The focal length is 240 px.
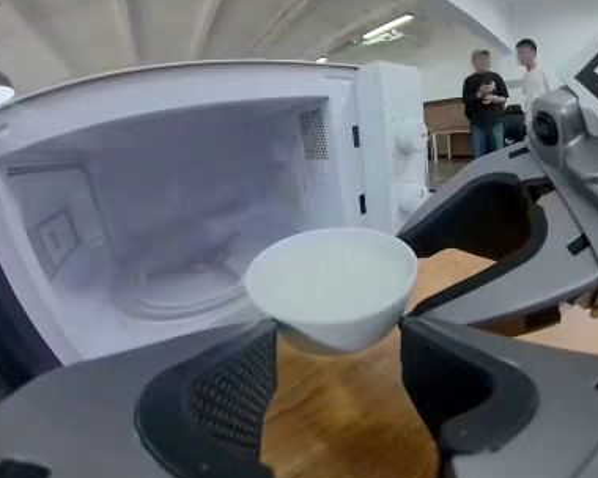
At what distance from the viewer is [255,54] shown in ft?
13.174

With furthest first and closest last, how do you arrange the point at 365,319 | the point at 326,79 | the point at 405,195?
the point at 405,195, the point at 326,79, the point at 365,319

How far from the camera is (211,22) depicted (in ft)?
9.510

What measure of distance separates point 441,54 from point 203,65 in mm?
5436

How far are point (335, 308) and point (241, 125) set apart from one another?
40.4 centimetres

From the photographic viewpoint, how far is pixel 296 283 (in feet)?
0.379

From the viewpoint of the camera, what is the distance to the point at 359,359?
196 mm

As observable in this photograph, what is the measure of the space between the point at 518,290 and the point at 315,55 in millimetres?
5592

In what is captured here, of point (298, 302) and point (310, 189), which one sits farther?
point (310, 189)

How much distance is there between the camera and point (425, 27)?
3.029 meters

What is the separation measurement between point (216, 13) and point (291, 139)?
170.08 inches

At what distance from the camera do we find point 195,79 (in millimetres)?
145

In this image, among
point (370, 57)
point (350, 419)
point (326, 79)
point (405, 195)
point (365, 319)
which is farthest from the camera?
point (370, 57)

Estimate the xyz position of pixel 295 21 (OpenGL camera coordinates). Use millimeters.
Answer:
(-212, 3739, -3128)

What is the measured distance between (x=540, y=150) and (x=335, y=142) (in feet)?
0.590

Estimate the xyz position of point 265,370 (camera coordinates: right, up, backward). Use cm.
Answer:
(-1.4, -5.1, -8.8)

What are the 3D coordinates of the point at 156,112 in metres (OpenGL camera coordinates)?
(-0.103, 0.085, -0.143)

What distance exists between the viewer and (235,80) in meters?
0.160

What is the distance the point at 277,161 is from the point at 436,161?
5140mm

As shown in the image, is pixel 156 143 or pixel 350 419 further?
pixel 156 143

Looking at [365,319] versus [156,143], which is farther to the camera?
[156,143]

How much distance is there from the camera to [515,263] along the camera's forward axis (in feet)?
0.246

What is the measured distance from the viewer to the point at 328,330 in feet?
0.316
